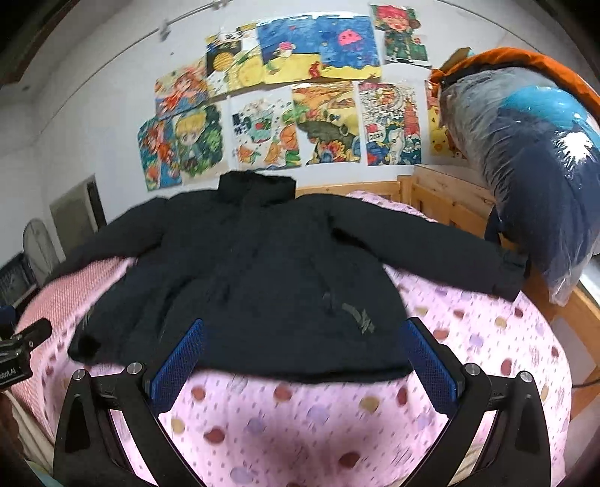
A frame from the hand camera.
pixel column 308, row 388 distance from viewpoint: 193mm
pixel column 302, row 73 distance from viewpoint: 731mm
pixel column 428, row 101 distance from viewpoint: 720mm
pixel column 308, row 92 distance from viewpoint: 776mm
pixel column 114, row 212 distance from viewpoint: 1121mm
